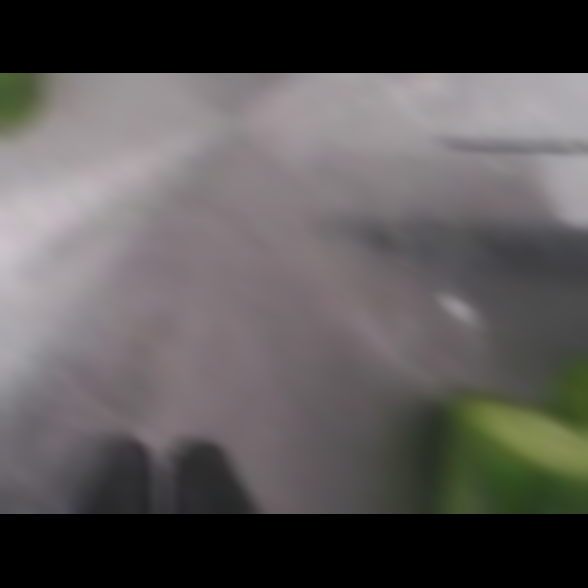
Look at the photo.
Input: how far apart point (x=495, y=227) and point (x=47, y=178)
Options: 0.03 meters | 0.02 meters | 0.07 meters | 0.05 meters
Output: 0.07 meters
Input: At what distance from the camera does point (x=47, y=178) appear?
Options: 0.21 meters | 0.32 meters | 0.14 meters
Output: 0.14 meters
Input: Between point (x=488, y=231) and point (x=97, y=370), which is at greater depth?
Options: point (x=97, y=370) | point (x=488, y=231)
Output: point (x=488, y=231)
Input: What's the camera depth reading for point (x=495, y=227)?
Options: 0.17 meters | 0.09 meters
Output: 0.17 meters
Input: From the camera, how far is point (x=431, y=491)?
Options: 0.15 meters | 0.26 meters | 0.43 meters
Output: 0.15 meters
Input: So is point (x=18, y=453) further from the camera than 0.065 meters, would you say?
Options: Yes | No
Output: Yes
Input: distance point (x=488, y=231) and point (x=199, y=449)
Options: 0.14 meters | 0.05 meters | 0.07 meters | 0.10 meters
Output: 0.07 meters
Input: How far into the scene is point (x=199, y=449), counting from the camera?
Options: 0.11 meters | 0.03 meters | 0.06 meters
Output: 0.11 meters
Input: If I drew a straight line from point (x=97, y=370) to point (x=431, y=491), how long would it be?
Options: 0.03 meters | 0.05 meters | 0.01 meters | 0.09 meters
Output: 0.05 meters
